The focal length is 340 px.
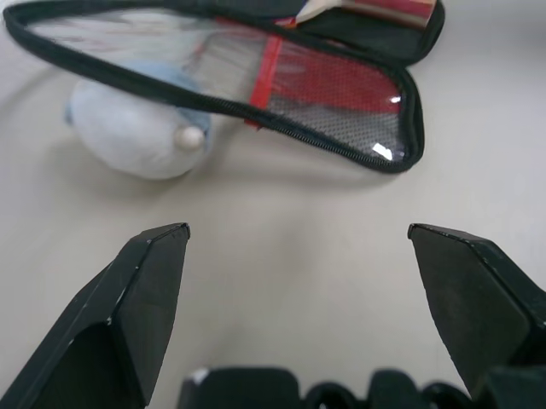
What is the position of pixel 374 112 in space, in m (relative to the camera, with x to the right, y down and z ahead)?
(0.063, -0.058, 0.211)

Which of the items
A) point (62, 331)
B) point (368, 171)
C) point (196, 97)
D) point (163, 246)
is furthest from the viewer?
point (368, 171)

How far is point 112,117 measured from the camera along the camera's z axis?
0.15 m

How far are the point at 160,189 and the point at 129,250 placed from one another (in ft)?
0.39

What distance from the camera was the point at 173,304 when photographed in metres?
0.09

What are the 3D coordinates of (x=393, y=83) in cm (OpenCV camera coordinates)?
(8.0, -8.2, 22.3)

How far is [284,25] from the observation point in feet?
0.81

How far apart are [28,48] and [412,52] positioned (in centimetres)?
24.4

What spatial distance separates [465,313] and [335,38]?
0.771 feet

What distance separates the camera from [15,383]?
0.05m

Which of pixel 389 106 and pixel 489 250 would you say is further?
pixel 389 106

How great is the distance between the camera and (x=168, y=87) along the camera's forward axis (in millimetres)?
145

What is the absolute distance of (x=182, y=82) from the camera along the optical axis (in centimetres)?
16.1

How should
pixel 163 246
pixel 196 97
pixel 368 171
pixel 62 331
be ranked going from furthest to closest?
1. pixel 368 171
2. pixel 196 97
3. pixel 163 246
4. pixel 62 331

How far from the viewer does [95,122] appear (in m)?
0.16

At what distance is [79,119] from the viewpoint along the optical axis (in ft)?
0.52

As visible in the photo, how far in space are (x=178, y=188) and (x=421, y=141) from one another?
0.15 m

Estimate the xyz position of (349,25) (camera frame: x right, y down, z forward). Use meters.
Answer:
(0.059, -0.142, 0.262)

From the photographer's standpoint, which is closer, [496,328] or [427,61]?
[496,328]

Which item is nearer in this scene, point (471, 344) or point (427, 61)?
point (471, 344)

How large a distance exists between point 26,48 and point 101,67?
0.116 ft

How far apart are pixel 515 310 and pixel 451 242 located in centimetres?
2.3

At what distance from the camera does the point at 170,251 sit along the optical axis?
8.5 cm
